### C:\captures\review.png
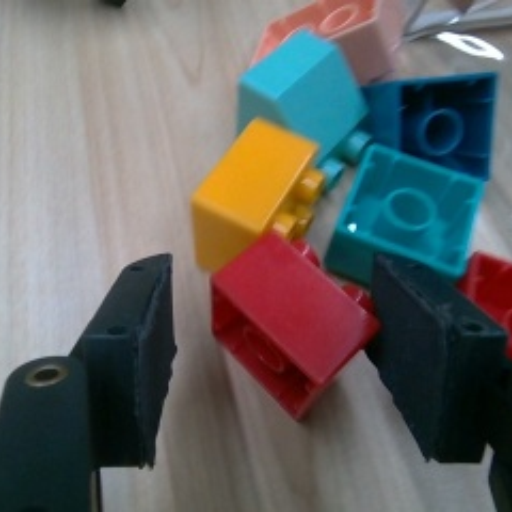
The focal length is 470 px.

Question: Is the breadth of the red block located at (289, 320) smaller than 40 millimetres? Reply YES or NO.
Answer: YES

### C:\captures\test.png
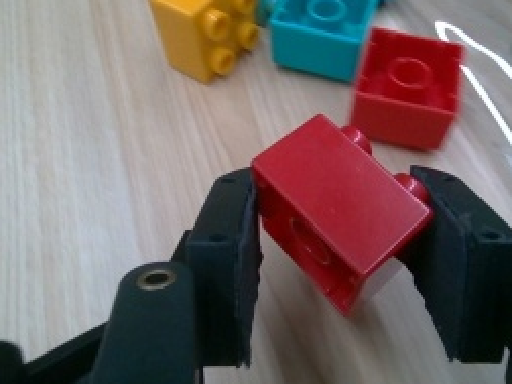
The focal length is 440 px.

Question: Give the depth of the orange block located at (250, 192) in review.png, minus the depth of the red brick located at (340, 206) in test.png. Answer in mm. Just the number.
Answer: 26

